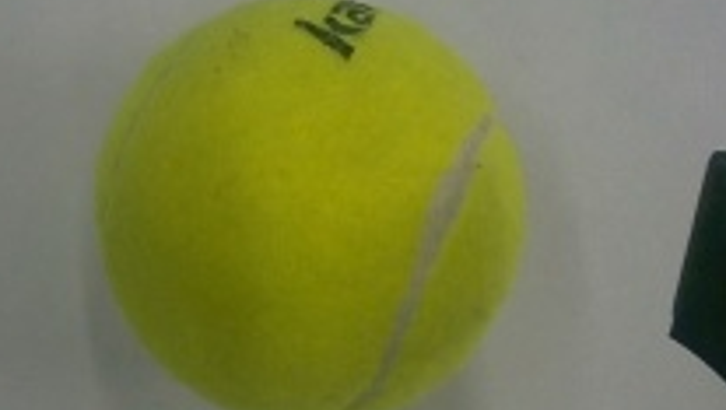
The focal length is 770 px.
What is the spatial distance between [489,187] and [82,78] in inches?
3.55

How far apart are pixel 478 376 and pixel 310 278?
0.078m

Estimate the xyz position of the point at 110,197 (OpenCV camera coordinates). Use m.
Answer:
(-0.036, -0.001, 0.106)

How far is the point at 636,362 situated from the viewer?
0.166 m

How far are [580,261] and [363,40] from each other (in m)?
0.084

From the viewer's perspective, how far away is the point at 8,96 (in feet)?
0.484

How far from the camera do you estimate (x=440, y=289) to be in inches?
3.97

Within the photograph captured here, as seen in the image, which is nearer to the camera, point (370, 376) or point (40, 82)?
point (370, 376)

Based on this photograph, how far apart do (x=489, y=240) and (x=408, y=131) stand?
20 mm

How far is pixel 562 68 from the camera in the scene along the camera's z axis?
0.550ft

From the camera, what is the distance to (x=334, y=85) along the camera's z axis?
0.318 feet

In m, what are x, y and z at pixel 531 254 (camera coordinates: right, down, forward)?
(0.034, 0.010, 0.164)

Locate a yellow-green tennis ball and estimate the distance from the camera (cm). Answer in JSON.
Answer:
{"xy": [313, 208], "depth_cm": 9.3}

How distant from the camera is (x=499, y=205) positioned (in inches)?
4.23

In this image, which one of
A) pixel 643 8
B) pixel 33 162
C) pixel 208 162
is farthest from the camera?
pixel 643 8

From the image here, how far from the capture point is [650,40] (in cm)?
17.1

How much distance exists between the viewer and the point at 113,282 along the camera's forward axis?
10.9 centimetres

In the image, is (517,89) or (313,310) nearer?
(313,310)
